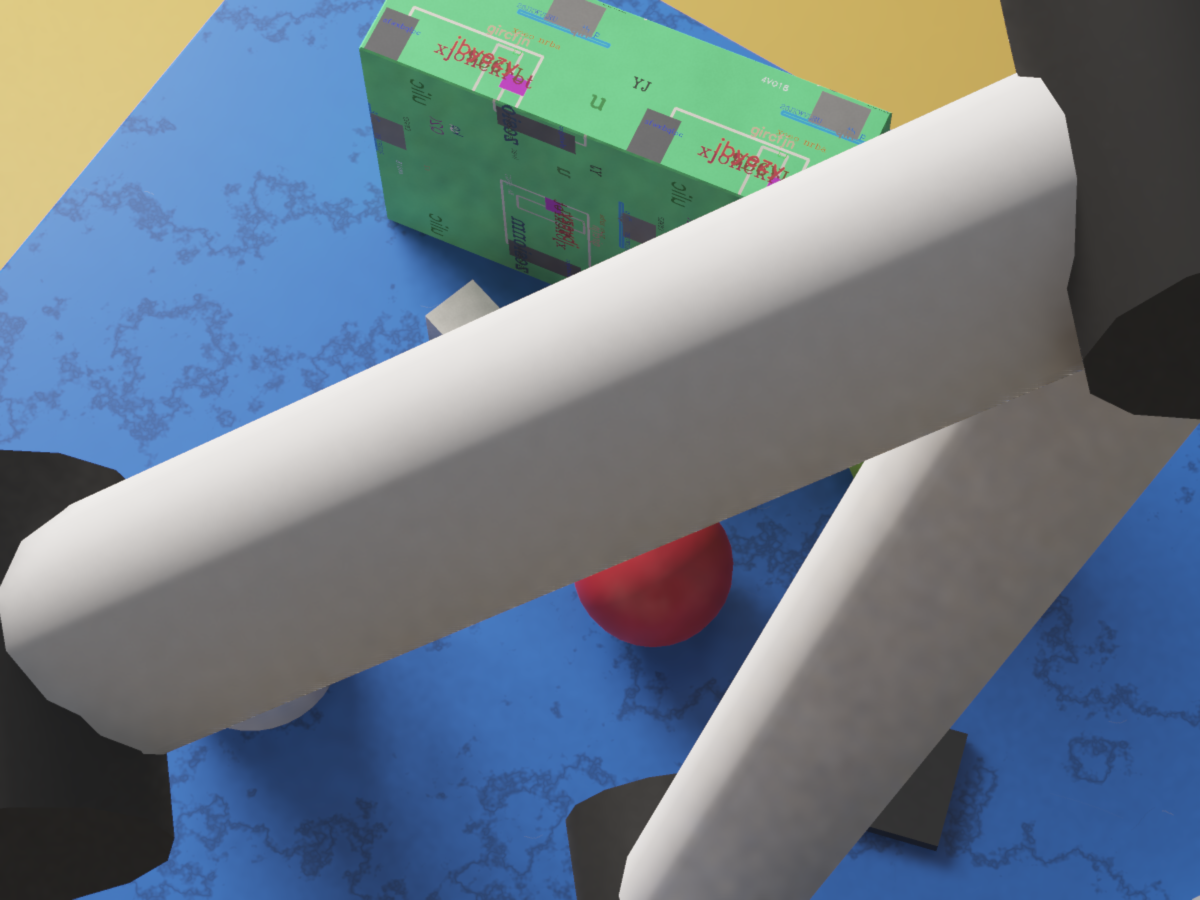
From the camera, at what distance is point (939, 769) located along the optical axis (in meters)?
1.241

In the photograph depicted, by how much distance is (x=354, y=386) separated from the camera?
625 mm

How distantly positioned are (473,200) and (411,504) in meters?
0.704

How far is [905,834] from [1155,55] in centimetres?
72.1

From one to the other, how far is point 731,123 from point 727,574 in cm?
18.5

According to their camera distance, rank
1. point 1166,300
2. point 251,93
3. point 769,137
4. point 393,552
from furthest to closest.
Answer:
point 251,93 → point 769,137 → point 393,552 → point 1166,300

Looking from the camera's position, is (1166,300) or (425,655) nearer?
(1166,300)

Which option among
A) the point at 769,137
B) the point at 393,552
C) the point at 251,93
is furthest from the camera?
the point at 251,93

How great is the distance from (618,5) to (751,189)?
0.779ft

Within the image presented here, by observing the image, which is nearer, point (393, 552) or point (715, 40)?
point (393, 552)

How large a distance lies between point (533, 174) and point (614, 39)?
2.74 inches

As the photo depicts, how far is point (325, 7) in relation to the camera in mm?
1400

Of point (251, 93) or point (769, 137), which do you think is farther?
point (251, 93)

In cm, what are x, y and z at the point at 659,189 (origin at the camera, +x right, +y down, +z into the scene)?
(2.4, -10.5, 121.4)

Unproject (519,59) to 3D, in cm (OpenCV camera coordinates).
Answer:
(-3.2, -15.8, 121.6)

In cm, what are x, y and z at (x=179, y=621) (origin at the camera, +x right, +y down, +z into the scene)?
(-8.7, 3.6, 62.4)

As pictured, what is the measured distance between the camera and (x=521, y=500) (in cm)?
59.9

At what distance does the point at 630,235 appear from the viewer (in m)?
1.262

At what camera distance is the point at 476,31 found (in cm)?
122.1

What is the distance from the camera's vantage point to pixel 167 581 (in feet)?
2.045

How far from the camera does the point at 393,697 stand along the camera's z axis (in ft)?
4.151

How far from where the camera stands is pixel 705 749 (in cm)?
89.8

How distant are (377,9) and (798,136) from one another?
28.2 cm
